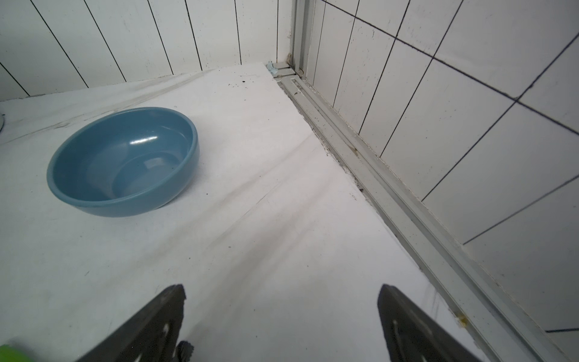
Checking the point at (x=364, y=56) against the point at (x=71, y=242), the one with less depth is the point at (x=71, y=242).
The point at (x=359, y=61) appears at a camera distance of 30 centimetres.
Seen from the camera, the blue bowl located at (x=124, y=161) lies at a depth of 22 centimetres.
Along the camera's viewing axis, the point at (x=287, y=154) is 25 centimetres out.
